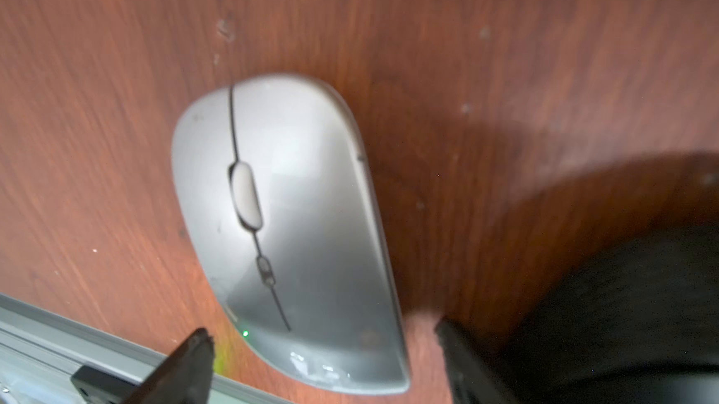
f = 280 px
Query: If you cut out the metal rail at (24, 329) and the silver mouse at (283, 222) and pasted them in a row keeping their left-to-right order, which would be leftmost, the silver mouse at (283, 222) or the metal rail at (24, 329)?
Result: the metal rail
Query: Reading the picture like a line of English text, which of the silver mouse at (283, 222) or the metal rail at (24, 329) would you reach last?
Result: the silver mouse
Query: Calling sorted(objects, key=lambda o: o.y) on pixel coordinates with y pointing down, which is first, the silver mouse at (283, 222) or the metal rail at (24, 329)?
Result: the silver mouse
